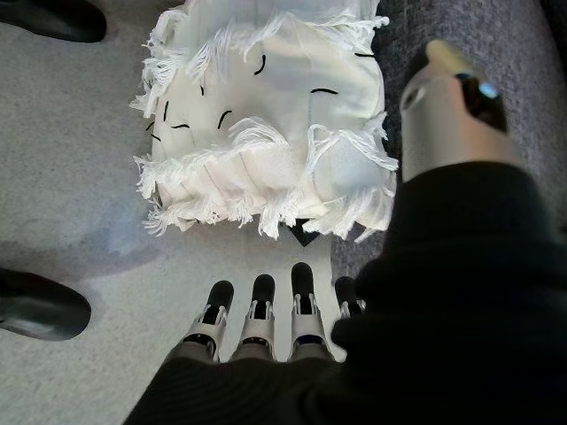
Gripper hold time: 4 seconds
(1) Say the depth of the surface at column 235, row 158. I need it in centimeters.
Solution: About 25.2 cm.
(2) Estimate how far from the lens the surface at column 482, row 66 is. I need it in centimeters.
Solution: About 27.7 cm.
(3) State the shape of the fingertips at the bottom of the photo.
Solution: Rounded
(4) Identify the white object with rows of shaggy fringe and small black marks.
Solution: It looks like a fringed cushion.
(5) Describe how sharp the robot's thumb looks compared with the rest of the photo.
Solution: Slightly blurry
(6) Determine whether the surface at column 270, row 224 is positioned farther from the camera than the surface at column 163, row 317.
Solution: No.
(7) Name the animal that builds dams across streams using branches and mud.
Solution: Beaver
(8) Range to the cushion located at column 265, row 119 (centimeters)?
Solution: About 23.1 cm.
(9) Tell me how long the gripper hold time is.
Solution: The gripper hold time is 4 seconds.
